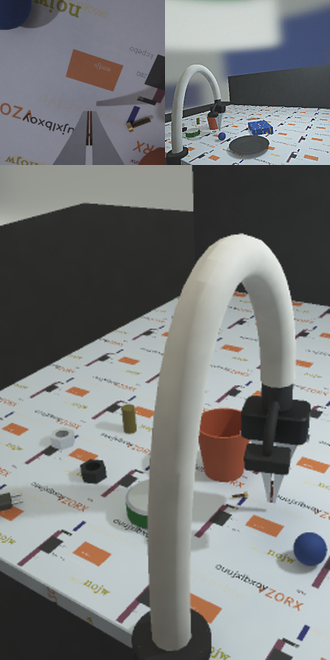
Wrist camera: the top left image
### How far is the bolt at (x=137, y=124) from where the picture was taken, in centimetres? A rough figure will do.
Maybe 13 centimetres.

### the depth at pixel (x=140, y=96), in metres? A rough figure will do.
Roughly 0.12 metres.

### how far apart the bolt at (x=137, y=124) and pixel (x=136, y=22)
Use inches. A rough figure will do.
4 inches or so.

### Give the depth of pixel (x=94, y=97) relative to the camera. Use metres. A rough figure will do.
Roughly 0.13 metres from the viewpoint.

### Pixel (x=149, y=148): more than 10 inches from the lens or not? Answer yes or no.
No

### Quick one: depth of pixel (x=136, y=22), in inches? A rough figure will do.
Approximately 4 inches.

